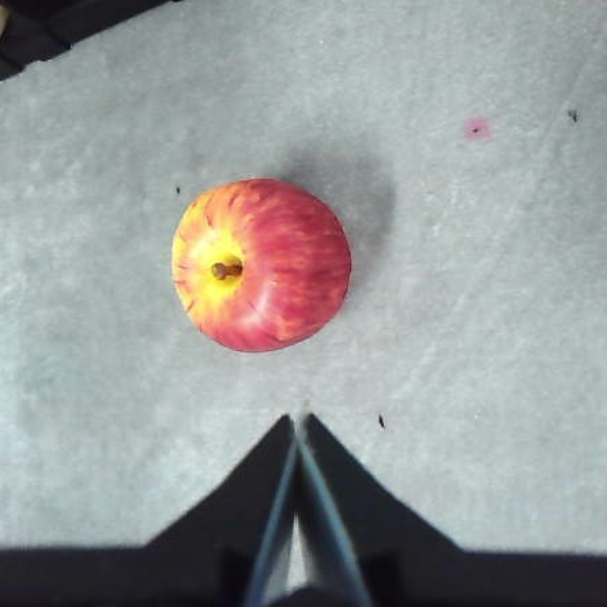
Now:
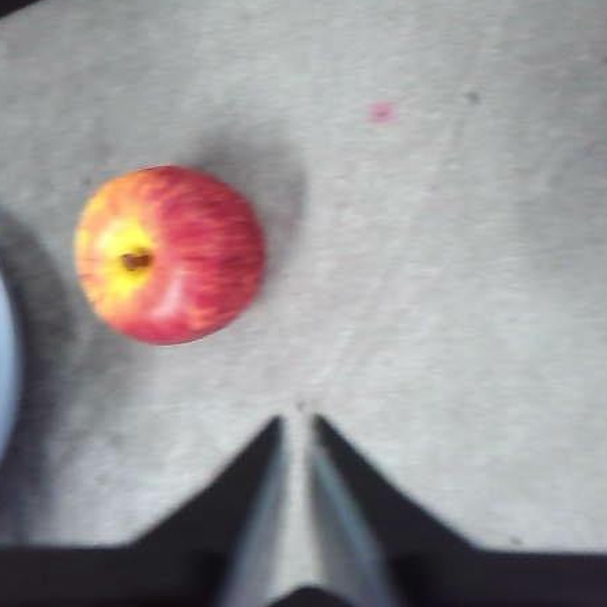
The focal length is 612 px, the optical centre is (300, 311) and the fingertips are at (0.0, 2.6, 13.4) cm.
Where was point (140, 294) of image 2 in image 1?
[230, 303]
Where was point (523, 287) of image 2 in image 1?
out of view
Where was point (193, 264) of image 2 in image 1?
[282, 276]
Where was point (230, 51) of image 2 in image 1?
[323, 65]
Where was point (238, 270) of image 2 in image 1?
[325, 283]
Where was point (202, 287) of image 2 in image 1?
[289, 299]
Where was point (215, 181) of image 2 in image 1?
[305, 194]
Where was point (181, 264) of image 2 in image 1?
[271, 276]
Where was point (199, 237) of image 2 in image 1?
[289, 250]
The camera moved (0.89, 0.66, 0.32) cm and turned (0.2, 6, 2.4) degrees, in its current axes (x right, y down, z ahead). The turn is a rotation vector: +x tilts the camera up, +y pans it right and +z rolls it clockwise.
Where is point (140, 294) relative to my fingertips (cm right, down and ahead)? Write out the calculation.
Match in image 1: (230, 303)
Lens distortion: small
Corrected for the turn = (230, 303) rotated by (-0.2, -6, -2.4) degrees = (164, 309)
Shift in x = 164 - 140 = 24 px
Pixels from centre = 164 - 300 = -136 px
Depth = (focal length * move right - pixels from centre * move ahead) / shift = (612 * 0.89 - (-136) * 0.32) / 24 = (544.68 - (-43.52)) / 24 = 588.2 / 24 = 24.5 cm
Right of the camera = (x - centre x) * depth / focal length = (140 - 300) * 24.5 / 612 = -6.4 cm
Down from the camera = (y - centre y) * depth / focal length = (294 - 311) * 24.5 / 612 = -0.7 cm
Offset = (right, down, depth) - fingertips = (-6.4, -0.7, 24.5) - (0.0, 2.6, 13.4) = (-6.4, -3.3, 11.1) cm
Between the fingers? no
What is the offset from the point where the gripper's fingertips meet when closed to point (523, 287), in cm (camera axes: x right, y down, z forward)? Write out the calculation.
Match in image 1: out of view, so can't triangulate
Estimated depth ≈ 24.7 cm
Right of the camera = (x - centre x) * depth / focal length = (523 - 300) * 24.7 / 612 = 9.0 cm
Down from the camera = (y - centre y) * depth / focal length = (287 - 311) * 24.7 / 612 = -1.0 cm
Offset = (right, down, depth) - fingertips = (9.0, -1.0, 24.7) - (0.0, 2.6, 13.4) = (9.0, -3.6, 11.3) cm
Between the fingers? no
